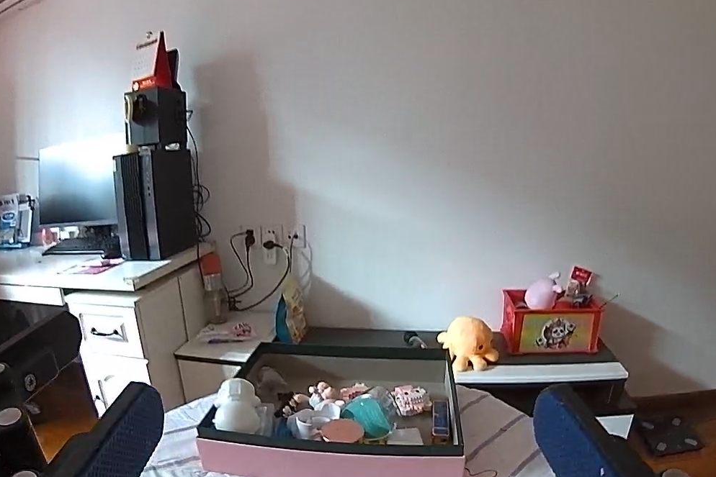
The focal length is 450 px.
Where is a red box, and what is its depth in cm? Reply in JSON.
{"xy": [563, 329], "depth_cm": 129.9}
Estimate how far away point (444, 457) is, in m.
0.387
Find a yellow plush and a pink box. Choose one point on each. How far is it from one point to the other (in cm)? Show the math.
Yellow plush: at (467, 339), depth: about 127.7 cm
Pink box: at (231, 453), depth: about 42.0 cm
Offset across the image: about 48.4 cm
Depth offset = 127.7 - 42.0 = 85.7 cm
Distance = sqrt(offset across the image^2 + depth offset^2) = sqrt(48.4^2 + 85.7^2) = 98.4 cm
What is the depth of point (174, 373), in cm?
135.8
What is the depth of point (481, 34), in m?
1.346
